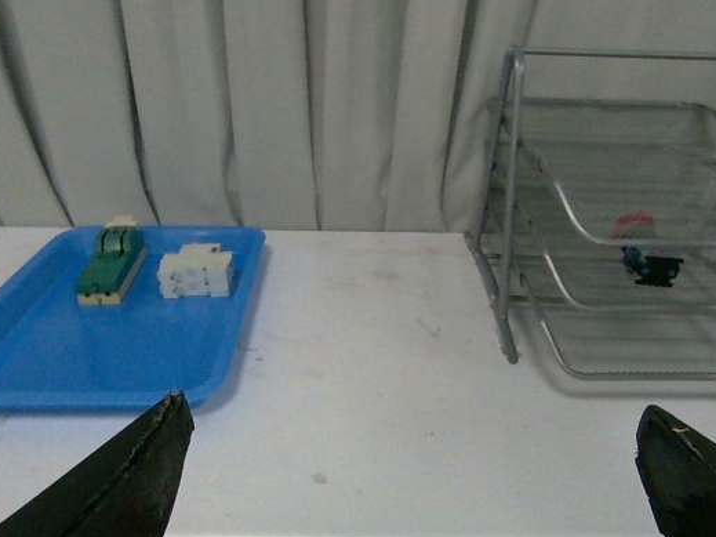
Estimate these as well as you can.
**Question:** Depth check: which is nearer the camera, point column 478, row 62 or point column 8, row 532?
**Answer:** point column 8, row 532

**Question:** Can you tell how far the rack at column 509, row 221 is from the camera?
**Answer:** 21.7 in

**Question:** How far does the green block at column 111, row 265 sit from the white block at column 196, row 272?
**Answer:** 4.1 in

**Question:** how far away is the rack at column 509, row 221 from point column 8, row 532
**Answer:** 20.9 in

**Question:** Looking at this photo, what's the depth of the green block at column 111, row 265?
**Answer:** 24.4 in

